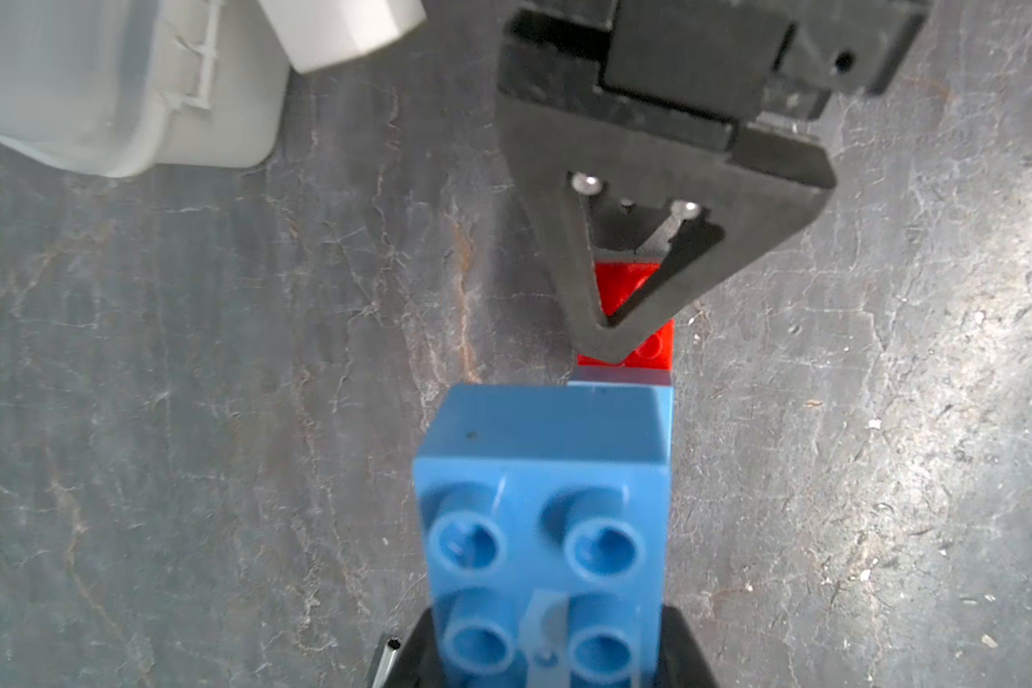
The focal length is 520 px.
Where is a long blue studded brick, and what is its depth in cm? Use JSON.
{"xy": [541, 465], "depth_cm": 6.3}
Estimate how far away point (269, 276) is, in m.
0.264
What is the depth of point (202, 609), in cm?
31.7
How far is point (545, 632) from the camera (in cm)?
6.9
